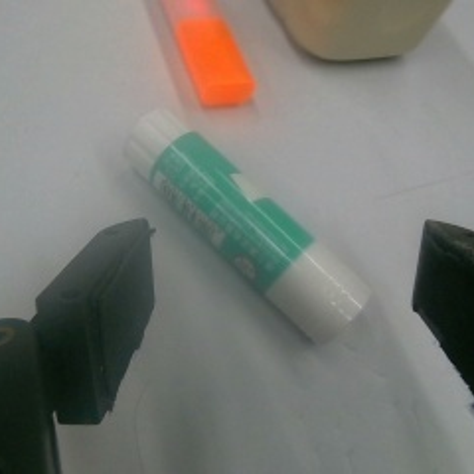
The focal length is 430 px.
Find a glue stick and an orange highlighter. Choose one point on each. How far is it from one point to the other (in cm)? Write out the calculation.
Glue stick: at (247, 226), depth ≈ 13.7 cm
Orange highlighter: at (214, 54), depth ≈ 18.2 cm
Offset across the image ≈ 7.5 cm
Depth offset = 18.2 − 13.7 = 4.5 cm
Distance = √(offset across the image² + depth offset²) = √(7.5² + 4.5²) = 8.7 cm
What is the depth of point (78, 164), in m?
0.158
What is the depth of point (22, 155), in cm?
15.4
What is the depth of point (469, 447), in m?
0.148
